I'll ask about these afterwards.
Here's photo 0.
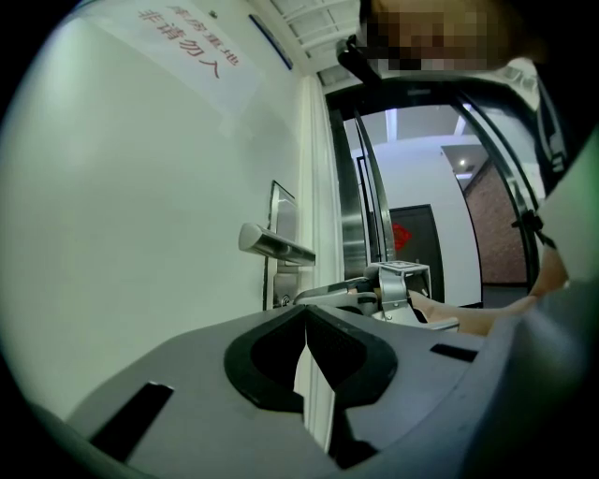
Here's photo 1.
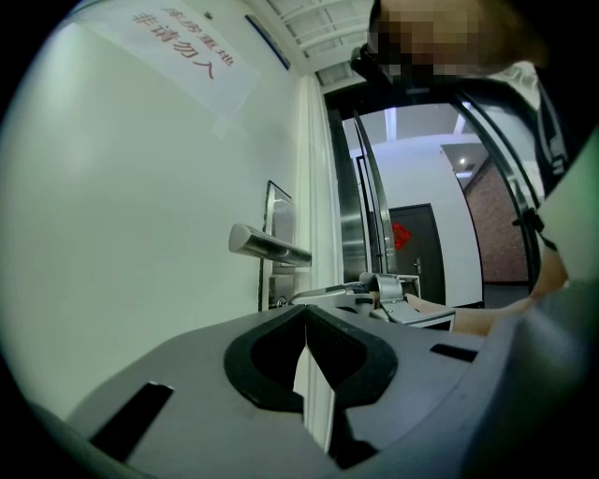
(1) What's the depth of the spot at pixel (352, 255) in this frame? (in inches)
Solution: 24.6
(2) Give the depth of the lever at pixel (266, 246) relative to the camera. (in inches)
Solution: 4.3
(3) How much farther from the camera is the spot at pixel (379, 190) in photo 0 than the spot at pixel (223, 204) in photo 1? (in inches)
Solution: 18.1
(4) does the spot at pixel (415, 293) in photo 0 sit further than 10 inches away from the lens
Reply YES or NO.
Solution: NO
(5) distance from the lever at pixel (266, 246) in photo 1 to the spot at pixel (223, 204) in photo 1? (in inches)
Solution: 3.6
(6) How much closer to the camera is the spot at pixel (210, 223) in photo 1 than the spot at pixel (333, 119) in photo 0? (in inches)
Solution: 30.1
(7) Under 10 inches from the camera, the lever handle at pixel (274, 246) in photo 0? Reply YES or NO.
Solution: YES
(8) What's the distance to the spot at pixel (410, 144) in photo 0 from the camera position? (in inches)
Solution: 106.3
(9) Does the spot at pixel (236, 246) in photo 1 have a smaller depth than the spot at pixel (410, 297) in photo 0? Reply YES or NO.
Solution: YES
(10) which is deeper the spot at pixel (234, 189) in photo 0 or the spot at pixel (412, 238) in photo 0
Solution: spot at pixel (412, 238) in photo 0
